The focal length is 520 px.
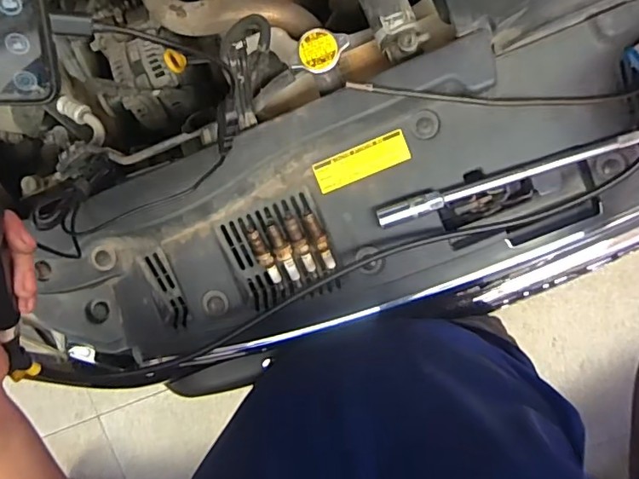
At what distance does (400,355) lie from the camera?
0.399 metres

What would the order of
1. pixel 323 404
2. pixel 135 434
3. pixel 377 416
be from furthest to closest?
pixel 135 434, pixel 323 404, pixel 377 416

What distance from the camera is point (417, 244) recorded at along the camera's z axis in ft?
1.772

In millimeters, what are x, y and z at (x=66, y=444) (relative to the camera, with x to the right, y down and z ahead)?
(-823, 665, 1687)

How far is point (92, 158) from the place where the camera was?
57.8cm

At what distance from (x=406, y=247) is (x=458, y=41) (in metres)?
0.207

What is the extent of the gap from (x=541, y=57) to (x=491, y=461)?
15.64 inches

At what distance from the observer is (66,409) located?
1.664m

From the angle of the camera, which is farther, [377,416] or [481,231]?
[481,231]

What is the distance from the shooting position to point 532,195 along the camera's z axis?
532mm

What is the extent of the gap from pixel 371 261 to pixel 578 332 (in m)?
1.316

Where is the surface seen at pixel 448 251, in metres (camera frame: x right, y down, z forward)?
(0.134, 0.012, 0.538)

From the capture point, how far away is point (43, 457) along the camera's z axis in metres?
0.369

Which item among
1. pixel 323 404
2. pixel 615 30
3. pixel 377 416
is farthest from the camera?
pixel 615 30

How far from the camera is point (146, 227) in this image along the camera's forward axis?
21.03 inches

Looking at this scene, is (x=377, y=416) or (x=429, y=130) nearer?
(x=377, y=416)

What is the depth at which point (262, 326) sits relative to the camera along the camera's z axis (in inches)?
21.16

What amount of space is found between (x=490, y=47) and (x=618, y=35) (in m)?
0.125

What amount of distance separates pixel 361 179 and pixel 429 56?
0.442ft

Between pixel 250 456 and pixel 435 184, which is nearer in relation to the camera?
pixel 250 456

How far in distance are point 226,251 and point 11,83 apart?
33.8cm

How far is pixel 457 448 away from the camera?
0.290 m

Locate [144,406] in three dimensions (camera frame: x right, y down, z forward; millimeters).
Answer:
(-554, 527, 1645)
